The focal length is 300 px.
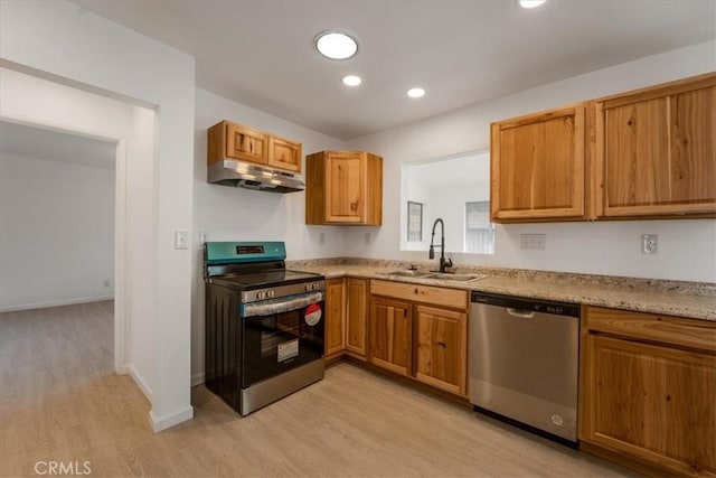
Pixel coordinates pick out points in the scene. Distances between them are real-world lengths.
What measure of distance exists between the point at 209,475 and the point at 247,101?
2832 millimetres

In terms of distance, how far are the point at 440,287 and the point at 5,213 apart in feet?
22.6

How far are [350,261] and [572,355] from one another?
8.25 feet

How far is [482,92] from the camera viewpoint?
101 inches

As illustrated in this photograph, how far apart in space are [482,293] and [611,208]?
3.13ft

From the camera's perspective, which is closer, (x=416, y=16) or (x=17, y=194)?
(x=416, y=16)

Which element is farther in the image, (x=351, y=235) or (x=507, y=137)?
(x=351, y=235)

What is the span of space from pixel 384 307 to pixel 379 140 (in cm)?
200

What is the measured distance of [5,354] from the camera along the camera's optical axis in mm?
3094

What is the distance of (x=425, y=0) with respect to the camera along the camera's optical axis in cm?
158

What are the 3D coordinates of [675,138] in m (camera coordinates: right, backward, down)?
(1.81, -1.72, -0.58)

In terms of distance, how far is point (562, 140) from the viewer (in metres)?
2.06

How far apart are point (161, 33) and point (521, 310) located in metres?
2.87

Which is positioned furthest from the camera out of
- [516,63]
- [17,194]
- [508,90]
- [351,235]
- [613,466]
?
[17,194]

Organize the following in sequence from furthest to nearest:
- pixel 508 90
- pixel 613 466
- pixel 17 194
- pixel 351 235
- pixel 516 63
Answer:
pixel 17 194
pixel 351 235
pixel 508 90
pixel 516 63
pixel 613 466

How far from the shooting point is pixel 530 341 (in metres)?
1.91

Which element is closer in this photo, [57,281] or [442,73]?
[442,73]

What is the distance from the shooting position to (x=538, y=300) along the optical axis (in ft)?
6.14

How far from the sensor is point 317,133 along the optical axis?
11.9ft

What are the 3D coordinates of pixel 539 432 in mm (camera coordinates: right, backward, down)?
(1166, -1925, 1241)

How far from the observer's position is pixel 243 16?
1718 millimetres

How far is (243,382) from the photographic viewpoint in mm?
2105

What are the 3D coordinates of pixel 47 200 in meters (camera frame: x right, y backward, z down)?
(-5.39, -5.21, -0.66)
